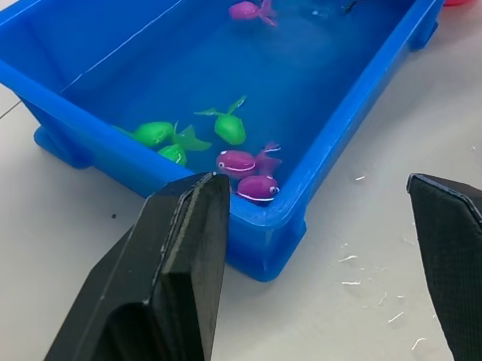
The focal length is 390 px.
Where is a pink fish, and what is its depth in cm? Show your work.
Position in the image: (243, 10)
Edges: (229, 12), (274, 12)
Span in pixels = 274 - 229 = 45 px
Actual span: about 3.7 cm
Distance from the camera = focal length * actual span / span in pixels = 390 * 3.7 / 45 = 32.1 cm
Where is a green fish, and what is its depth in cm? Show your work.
Position in the image: (177, 152)
Edges: (163, 147), (186, 158)
Span in pixels = sqrt((186 - 163)^2 + (158 - 147)^2) = 25 px
Actual span: about 1.5 cm
Distance from the camera = focal length * actual span / span in pixels = 390 * 1.5 / 25 = 23.4 cm
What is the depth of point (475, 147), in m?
0.29
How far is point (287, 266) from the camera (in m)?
0.23
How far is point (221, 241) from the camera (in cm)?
8.6
